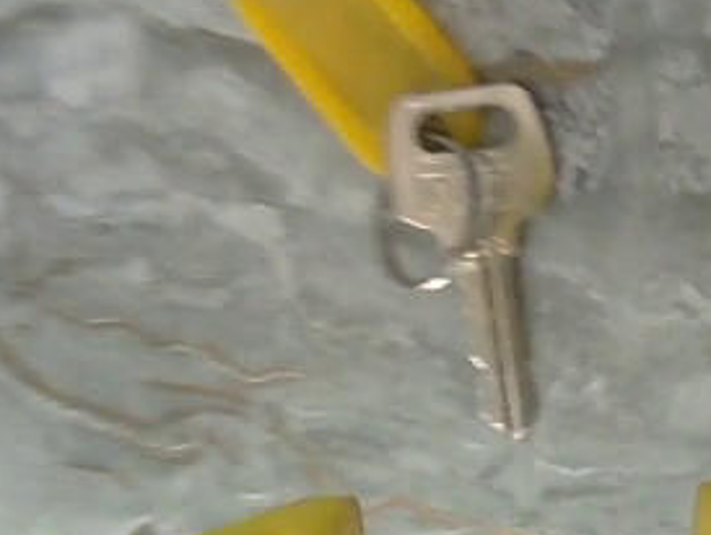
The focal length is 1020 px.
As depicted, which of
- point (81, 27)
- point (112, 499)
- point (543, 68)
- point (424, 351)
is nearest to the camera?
point (543, 68)

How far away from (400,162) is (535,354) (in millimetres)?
35

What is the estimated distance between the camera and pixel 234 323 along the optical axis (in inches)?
7.05

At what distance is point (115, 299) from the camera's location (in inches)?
7.58

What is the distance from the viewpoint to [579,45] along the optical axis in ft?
0.448

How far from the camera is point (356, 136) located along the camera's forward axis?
15.6 centimetres

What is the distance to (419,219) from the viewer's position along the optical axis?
156 mm

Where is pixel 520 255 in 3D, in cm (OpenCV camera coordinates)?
(2.4, -0.2, 14.9)

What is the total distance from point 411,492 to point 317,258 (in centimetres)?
4.0

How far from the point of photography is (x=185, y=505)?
0.194m

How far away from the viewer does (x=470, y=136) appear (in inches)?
5.83

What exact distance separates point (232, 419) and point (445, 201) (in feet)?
0.192

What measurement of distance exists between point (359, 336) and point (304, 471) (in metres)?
0.027

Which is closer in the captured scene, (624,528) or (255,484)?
(624,528)

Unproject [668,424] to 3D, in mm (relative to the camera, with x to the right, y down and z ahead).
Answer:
(44, 22, 143)

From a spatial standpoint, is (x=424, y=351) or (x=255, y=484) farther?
(x=255, y=484)

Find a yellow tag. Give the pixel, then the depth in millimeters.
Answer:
(330, 22), 154 millimeters

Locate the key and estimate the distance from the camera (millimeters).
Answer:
(491, 263), 151 millimeters

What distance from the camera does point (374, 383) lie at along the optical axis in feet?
0.548

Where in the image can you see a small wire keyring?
[411,248]
